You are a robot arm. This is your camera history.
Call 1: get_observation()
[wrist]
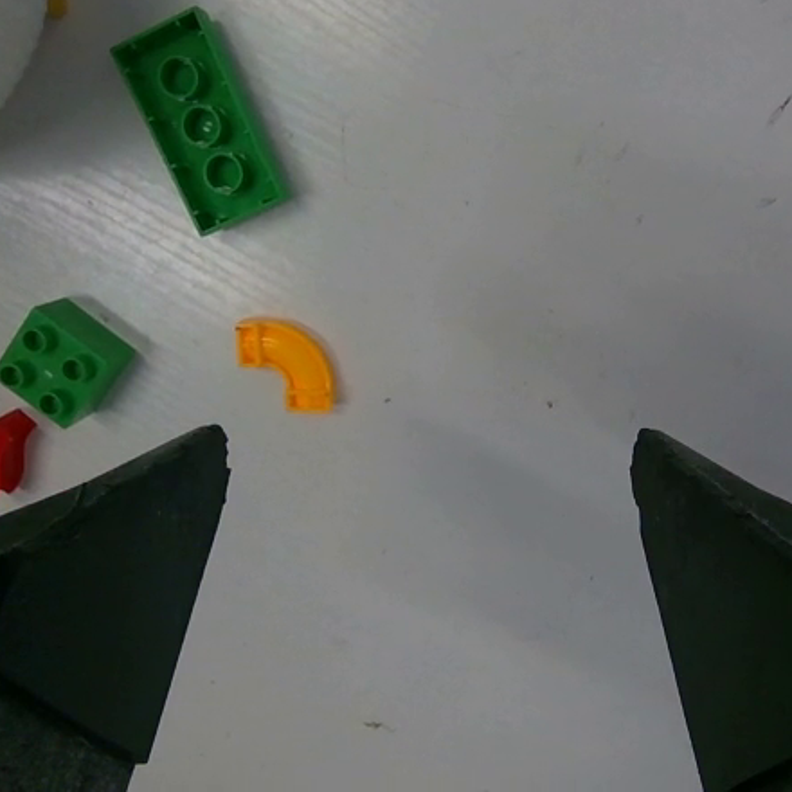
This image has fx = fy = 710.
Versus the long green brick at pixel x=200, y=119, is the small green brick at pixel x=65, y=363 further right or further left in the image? Left
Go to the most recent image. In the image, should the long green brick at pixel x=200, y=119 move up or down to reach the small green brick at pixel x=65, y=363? Down
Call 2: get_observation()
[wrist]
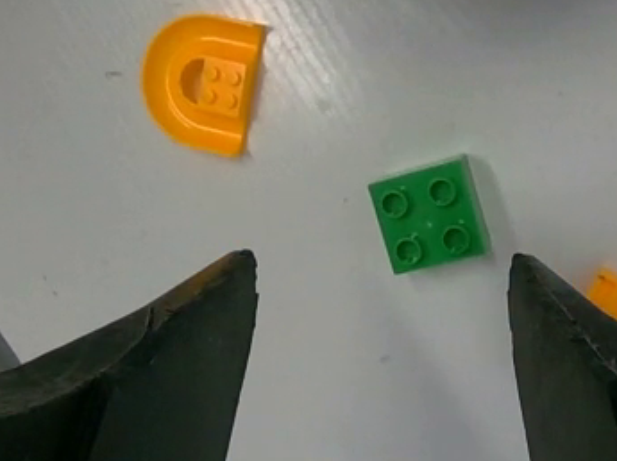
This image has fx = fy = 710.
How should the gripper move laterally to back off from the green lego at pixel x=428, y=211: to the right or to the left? Left
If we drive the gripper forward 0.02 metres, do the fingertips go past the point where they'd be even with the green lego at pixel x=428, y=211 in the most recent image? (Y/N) N
